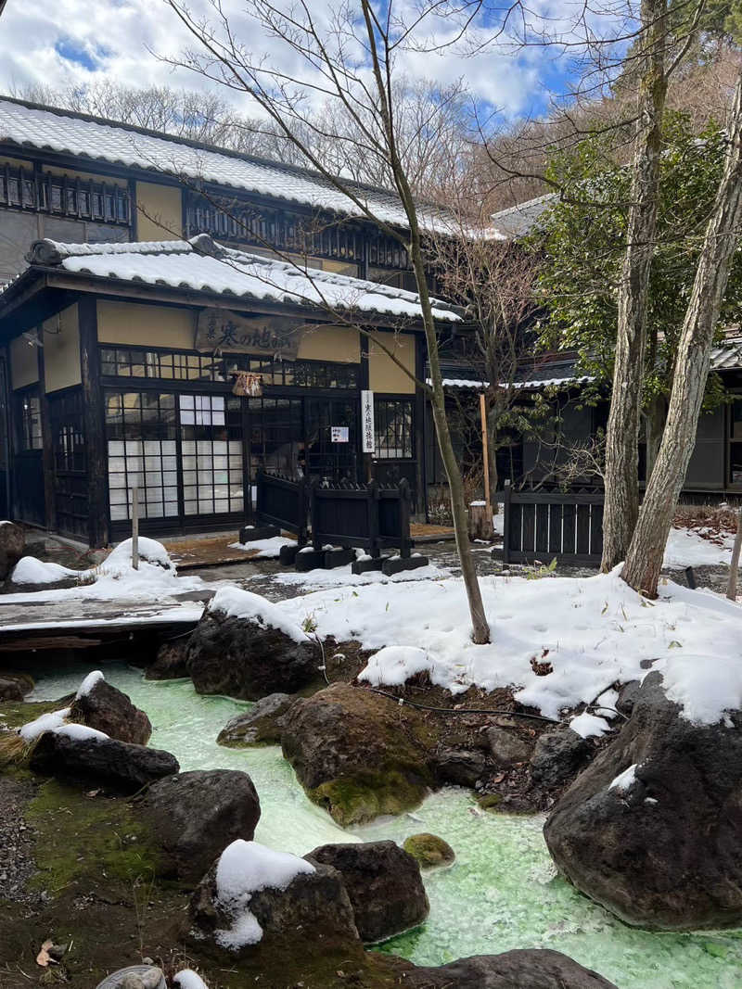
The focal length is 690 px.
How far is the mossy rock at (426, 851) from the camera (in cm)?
364.3
